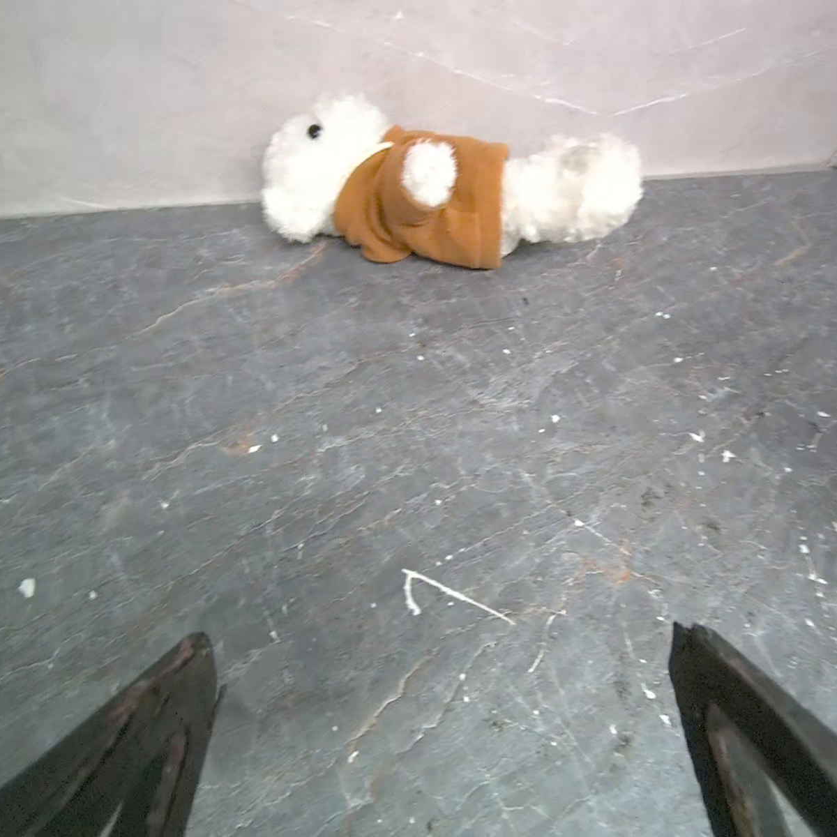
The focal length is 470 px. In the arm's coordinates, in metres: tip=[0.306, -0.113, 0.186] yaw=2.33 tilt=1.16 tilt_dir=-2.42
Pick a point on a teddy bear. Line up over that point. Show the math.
Teddy bear: at (425, 193)
Where the gripper would land: (412, 755)
Error right in the picture: about -0.008 m, ignoring height (the point only appears right of the landing spot because of the viewpoint)
Error up in the picture: about 0.295 m
Picture right, in the arm's axes = (cos(yaw), sin(yaw)) = (cos(2.33), sin(2.33)) = (-0.688, 0.725)
Picture up, in the arm's axes = (-sin(yaw), cos(yaw)) = (-0.725, -0.688)
Move = error right * picture right + error up * picture up = -0.008 * (-0.688, 0.725) + 0.295 * (-0.725, -0.688) = (-0.208, -0.209) m
New position = tip + move = (0.306, -0.113) + (-0.208, -0.209) = (0.098, -0.322) m
Length of the move = sqrt((-0.208)^2 + (-0.209)^2) = 0.295 m
Already lined up (within 0.02 m)? 0.295 >= 0.02, so no
